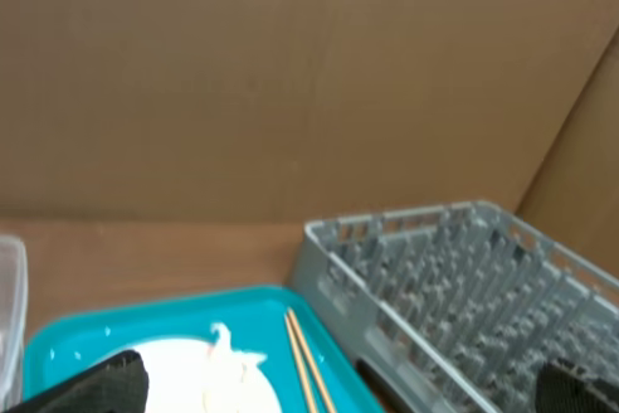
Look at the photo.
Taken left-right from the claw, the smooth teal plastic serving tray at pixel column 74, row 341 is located 26.9cm left.
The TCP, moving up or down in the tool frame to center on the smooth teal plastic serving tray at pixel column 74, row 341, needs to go 20.9cm down.
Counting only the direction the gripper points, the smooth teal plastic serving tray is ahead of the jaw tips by 24.2cm.
